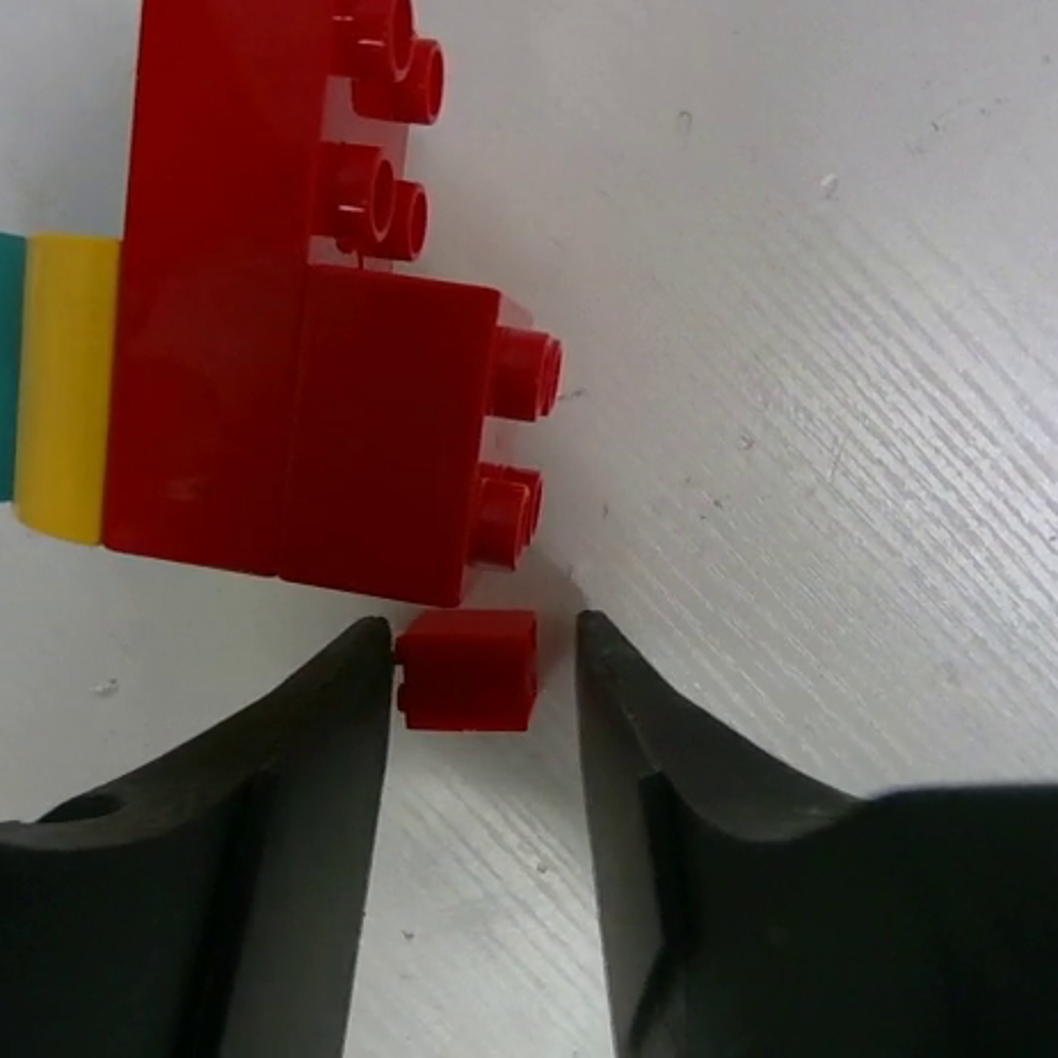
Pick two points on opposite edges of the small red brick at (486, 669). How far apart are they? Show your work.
Real size ~ 2.1 cm
Edge pixels: (403, 669), (538, 669)
Size in the image = 538 - 403 = 135 px
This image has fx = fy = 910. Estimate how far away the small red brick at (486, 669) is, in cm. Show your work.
Distance from the camera = focal length * real size / size in the image = 910 * 2.1 / 135 = 14.2 cm
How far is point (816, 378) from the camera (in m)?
0.139
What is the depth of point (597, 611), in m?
0.149
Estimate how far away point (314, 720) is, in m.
0.097
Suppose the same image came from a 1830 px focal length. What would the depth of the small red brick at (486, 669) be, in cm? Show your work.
Distance from the camera = focal length * real size / size in the image = 1830 * 2.1 / 135 = 28.5 cm
